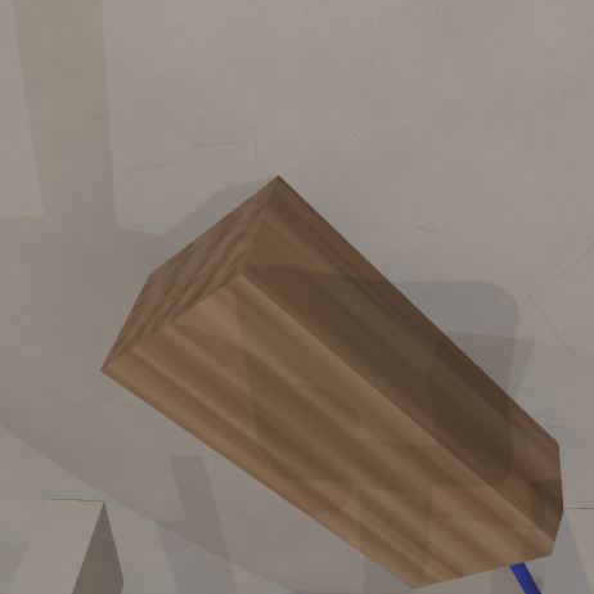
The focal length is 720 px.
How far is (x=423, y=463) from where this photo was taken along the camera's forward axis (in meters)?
0.150

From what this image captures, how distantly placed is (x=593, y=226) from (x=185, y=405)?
0.089 metres

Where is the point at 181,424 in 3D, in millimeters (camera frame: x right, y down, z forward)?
(-25, 28, 157)

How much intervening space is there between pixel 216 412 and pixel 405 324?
0.145 feet

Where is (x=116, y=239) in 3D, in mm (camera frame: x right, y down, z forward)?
(-41, -13, 166)

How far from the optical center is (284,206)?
14.2cm

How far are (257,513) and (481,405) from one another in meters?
0.103

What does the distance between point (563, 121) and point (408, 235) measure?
0.124 feet

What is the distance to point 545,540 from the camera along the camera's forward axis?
16.1cm

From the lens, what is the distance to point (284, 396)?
0.144m

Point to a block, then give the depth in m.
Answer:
(340,395), 0.140 m

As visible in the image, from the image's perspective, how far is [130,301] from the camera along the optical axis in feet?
0.587

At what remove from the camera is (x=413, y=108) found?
130mm

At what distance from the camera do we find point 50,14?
0.131 metres

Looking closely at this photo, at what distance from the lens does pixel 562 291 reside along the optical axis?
0.151 meters
